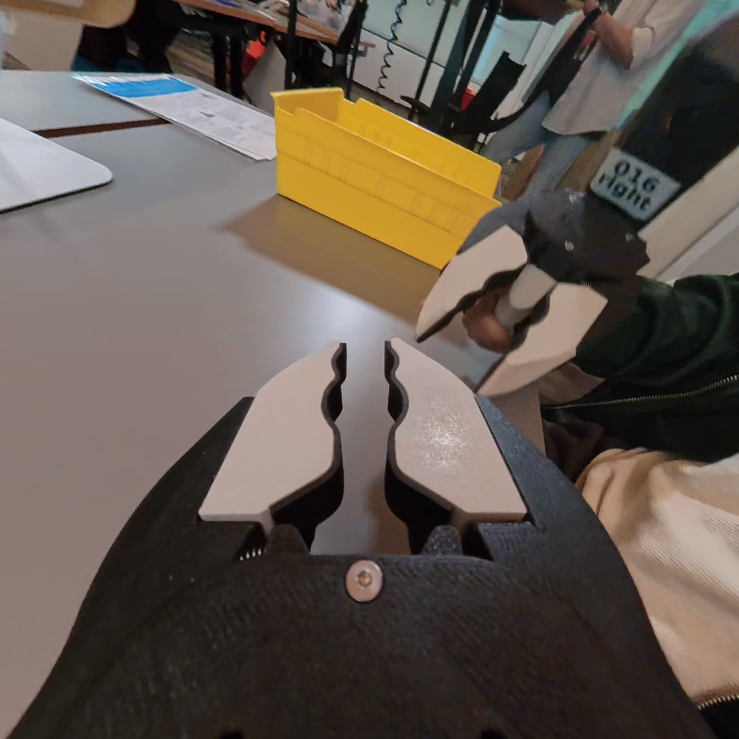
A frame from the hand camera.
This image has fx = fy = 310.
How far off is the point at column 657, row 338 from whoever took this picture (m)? Maybe 0.286 m.
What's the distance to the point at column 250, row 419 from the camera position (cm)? Somewhere near 8.7 cm.
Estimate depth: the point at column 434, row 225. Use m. Approximately 0.377 m.
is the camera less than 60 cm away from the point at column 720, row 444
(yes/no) Yes
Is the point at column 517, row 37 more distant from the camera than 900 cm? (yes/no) No
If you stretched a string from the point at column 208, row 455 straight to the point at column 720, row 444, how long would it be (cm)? 41.3 cm
